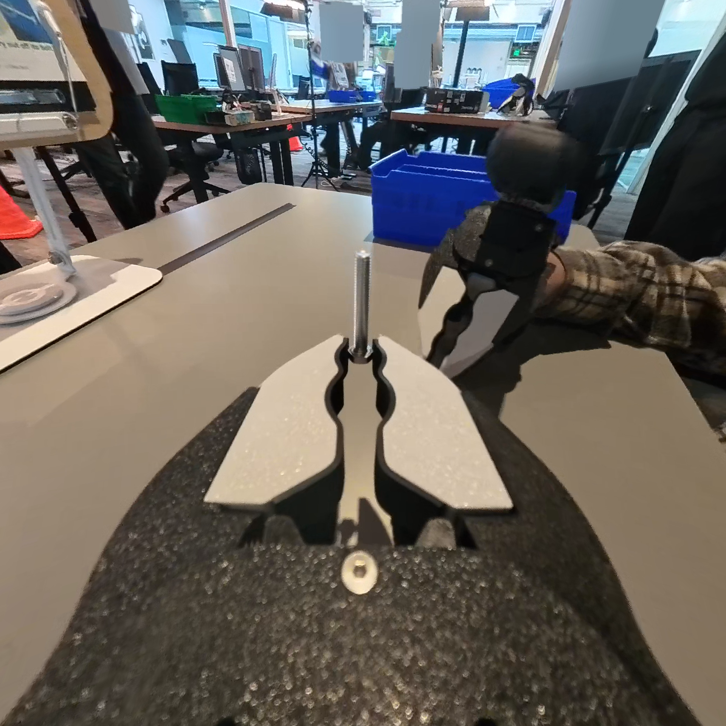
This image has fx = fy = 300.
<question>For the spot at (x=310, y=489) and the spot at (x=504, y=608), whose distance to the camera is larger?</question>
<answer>the spot at (x=310, y=489)</answer>
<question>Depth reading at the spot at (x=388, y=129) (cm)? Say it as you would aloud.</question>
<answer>three hundred sixty-two centimetres</answer>
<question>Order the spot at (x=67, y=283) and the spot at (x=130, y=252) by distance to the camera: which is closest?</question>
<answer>the spot at (x=67, y=283)</answer>
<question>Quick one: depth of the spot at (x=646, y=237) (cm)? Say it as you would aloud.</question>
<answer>ninety-eight centimetres</answer>
